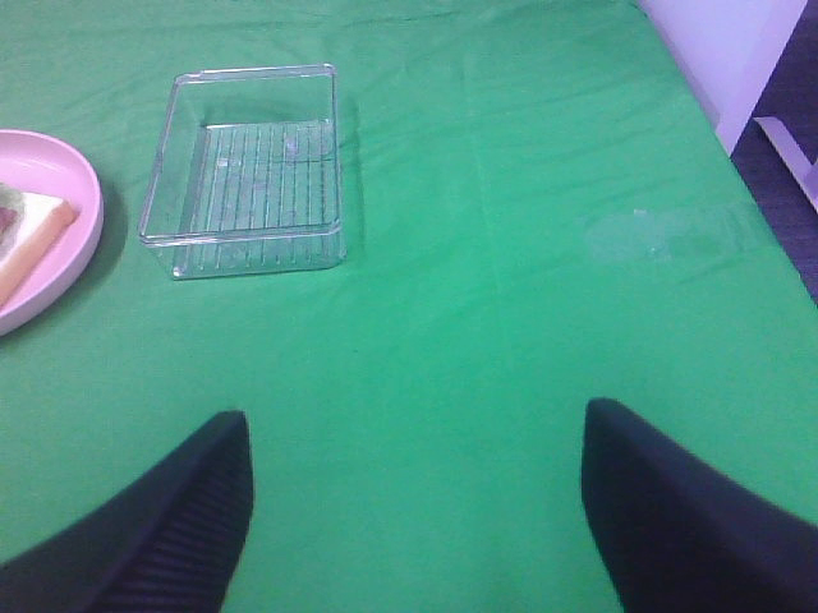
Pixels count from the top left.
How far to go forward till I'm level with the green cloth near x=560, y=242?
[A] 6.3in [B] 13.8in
[B]

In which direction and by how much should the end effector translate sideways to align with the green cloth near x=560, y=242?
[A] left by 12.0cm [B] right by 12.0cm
[B]

